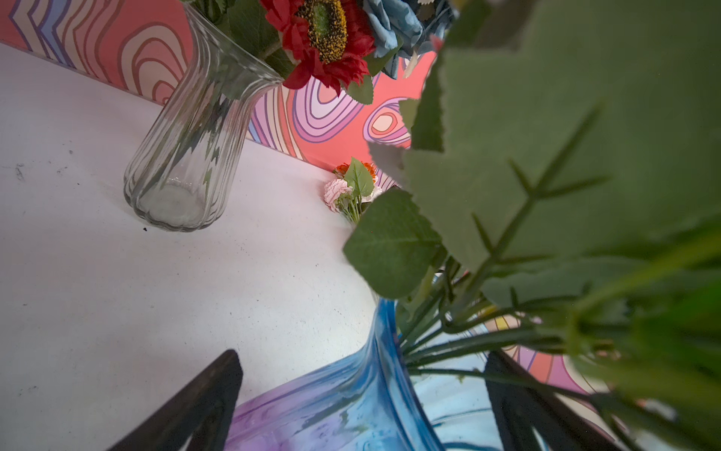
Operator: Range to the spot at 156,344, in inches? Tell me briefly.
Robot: The camera is 8.7in from the spot at 156,344.
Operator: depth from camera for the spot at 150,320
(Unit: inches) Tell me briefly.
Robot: About 9.0in from the camera.
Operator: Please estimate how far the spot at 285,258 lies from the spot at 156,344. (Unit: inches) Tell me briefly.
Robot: 7.3in
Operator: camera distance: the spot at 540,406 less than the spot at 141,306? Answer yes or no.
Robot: yes
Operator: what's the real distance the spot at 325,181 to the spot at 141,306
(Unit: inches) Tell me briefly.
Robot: It's about 18.3in.
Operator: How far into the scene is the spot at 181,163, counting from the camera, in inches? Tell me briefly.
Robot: Somewhere near 10.2in.
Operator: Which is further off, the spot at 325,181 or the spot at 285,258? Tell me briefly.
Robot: The spot at 325,181 is further.
